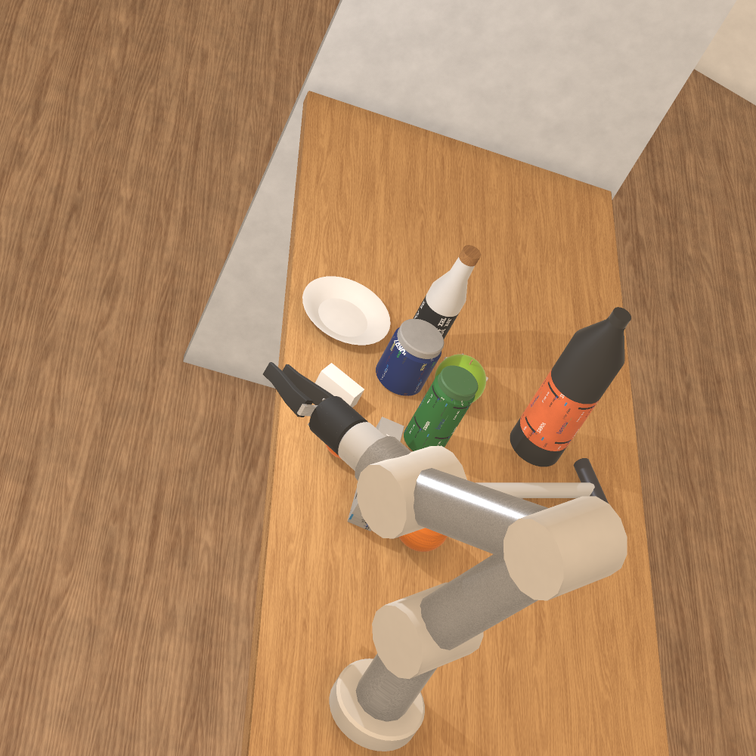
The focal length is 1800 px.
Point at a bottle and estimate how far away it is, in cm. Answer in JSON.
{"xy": [571, 390], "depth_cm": 274.6}
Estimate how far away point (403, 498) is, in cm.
221.3
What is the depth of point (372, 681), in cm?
233.8
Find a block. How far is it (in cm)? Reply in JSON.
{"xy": [339, 385], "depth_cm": 276.4}
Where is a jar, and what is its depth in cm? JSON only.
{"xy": [441, 408], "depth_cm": 270.0}
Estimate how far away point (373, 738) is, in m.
2.349
